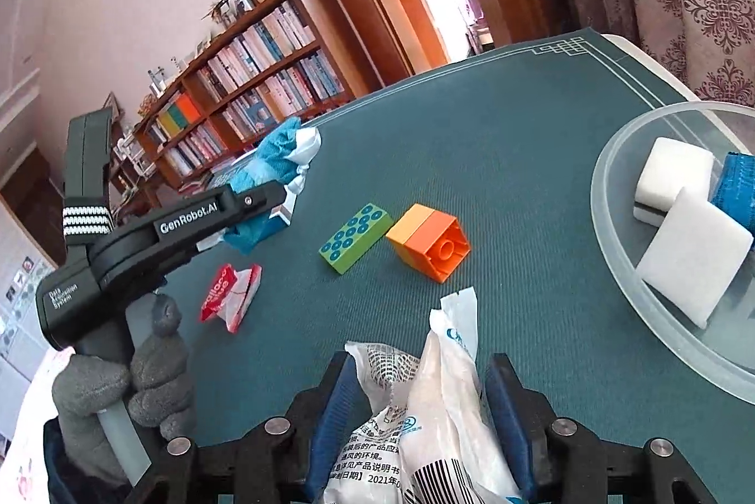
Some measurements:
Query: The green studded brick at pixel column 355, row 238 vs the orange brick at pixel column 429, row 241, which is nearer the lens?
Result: The orange brick.
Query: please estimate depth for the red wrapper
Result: 274 millimeters.
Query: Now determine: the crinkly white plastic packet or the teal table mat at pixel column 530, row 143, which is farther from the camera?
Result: The teal table mat.
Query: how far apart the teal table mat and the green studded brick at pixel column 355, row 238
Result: 168 millimeters.
